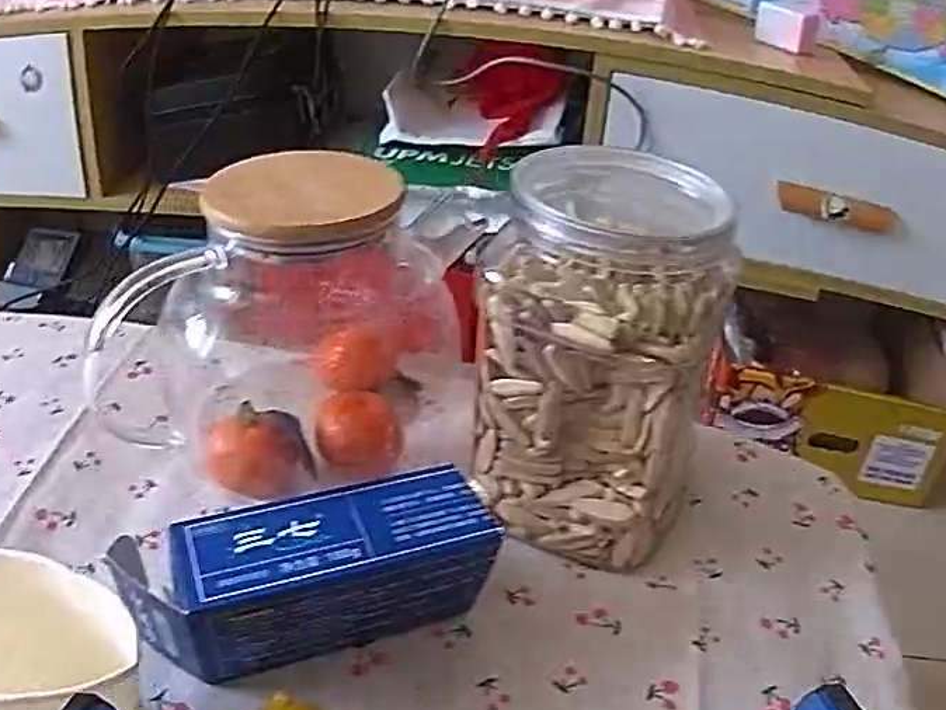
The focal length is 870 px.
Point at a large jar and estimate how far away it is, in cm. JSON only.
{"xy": [612, 271], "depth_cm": 28.6}
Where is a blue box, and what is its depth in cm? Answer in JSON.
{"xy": [331, 568], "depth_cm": 27.9}
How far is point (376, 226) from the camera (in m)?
0.327
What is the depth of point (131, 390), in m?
0.425
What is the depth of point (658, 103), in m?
0.742
